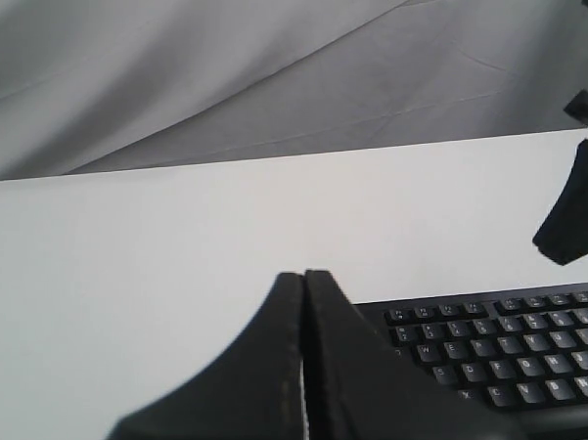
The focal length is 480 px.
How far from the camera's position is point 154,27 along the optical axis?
82.7 cm

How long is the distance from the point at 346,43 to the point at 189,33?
0.299 metres

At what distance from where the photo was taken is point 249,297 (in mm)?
420

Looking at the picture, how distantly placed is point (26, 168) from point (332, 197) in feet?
2.179

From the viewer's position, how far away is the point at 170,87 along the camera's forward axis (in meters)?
0.905

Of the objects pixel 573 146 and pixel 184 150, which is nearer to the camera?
pixel 573 146

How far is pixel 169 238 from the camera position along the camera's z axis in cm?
49.9

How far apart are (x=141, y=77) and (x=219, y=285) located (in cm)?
58.5

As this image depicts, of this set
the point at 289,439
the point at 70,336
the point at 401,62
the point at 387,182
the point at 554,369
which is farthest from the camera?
the point at 401,62

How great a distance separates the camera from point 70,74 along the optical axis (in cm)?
84.3

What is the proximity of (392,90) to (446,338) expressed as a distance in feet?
2.472

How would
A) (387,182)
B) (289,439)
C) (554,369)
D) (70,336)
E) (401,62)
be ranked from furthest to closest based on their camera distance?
(401,62) → (387,182) → (70,336) → (554,369) → (289,439)

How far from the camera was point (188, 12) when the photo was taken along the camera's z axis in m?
0.822

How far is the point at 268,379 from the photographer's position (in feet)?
0.225

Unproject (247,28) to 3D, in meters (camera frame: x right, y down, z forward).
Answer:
(-0.085, -0.346, 0.860)

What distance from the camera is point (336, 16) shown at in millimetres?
881

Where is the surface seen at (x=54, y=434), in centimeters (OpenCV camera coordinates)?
(-15.5, 13.8, 32.3)

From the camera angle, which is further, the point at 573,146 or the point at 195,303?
the point at 573,146

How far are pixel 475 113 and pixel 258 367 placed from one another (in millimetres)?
1101

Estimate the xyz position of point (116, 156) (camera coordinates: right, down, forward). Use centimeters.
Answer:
(-35.5, -12.7, 96.9)

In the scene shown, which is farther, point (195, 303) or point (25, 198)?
point (25, 198)

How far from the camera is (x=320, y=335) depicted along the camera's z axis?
8.5 centimetres

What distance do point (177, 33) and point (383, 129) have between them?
47.0cm
